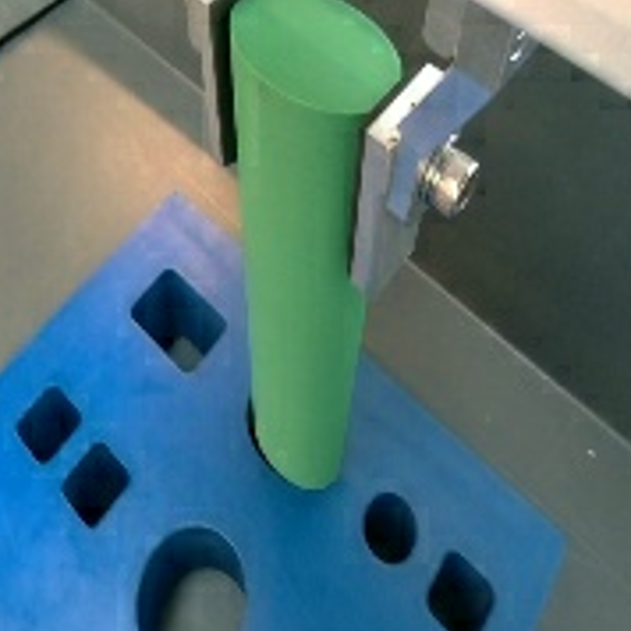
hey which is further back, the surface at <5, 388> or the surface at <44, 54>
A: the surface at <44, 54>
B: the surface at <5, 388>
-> A
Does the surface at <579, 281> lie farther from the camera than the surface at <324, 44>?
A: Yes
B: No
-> A
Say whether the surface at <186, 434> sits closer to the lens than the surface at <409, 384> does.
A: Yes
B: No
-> A
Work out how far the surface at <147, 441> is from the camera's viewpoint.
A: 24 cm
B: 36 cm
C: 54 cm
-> A
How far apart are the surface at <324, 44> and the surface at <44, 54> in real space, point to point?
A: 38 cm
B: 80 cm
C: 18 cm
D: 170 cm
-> A
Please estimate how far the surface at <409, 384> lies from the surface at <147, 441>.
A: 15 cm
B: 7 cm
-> A
